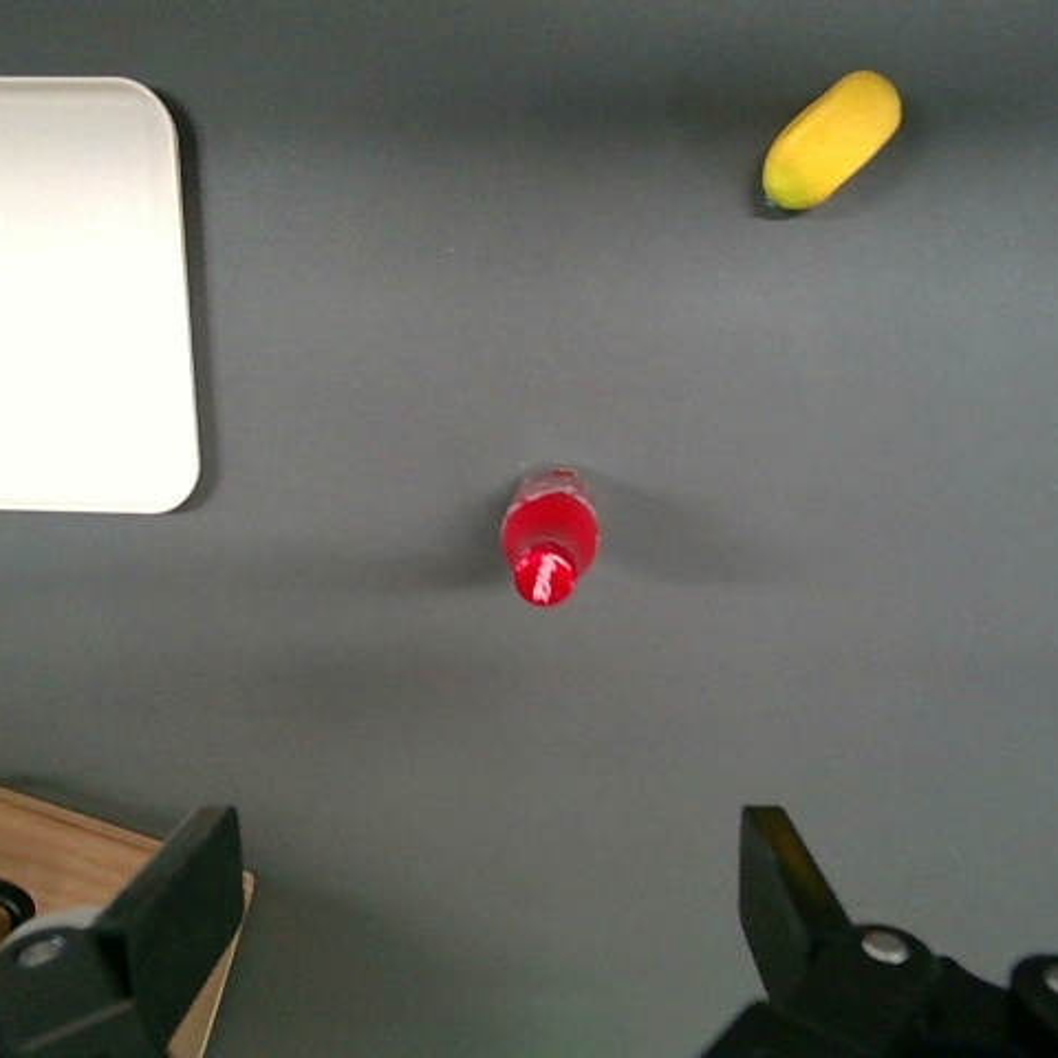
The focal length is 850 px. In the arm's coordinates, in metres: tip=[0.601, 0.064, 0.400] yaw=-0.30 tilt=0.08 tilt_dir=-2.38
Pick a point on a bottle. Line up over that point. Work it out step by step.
Bottle: at (552, 519)
Going straight down, the gripper lands at: (536, 544)
Gap right in the picture: about 0.006 m
Gap up in the picture: about 0.005 m
Picture right, in the arm's axes = (cos(yaw), sin(yaw)) = (cos(-0.30), sin(-0.30)) = (0.955, -0.296)
Picture up, in the arm's axes = (-sin(yaw), cos(yaw)) = (0.296, 0.955)
Move = gap right * picture right + gap up * picture up = 0.006 * (0.955, -0.296) + 0.005 * (0.296, 0.955) = (0.007, 0.003) m
New position = tip + move = (0.601, 0.064) + (0.007, 0.003) = (0.608, 0.067) m
Distance to move = sqrt(0.007^2 + 0.003^2) = 0.008 m
Lined up to begin with (within 0.02 m)? 0.008 < 0.02, so yes
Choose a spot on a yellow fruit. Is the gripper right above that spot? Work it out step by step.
Yellow fruit: at (845, 126)
Going straight down, the gripper lands at: (536, 544)
Gap right in the picture: about 0.166 m
Gap up in the picture: about 0.202 m
Picture right, in the arm's axes = (cos(yaw), sin(yaw)) = (cos(-0.30), sin(-0.30)) = (0.955, -0.296)
Picture up, in the arm's axes = (-sin(yaw), cos(yaw)) = (0.296, 0.955)
Move = gap right * picture right + gap up * picture up = 0.166 * (0.955, -0.296) + 0.202 * (0.296, 0.955) = (0.218, 0.144) m
New position = tip + move = (0.601, 0.064) + (0.218, 0.144) = (0.819, 0.208) m
Distance to move = sqrt(0.218^2 + 0.144^2) = 0.261 m
Lined up (within 0.02 m)? 0.261 >= 0.02, so no
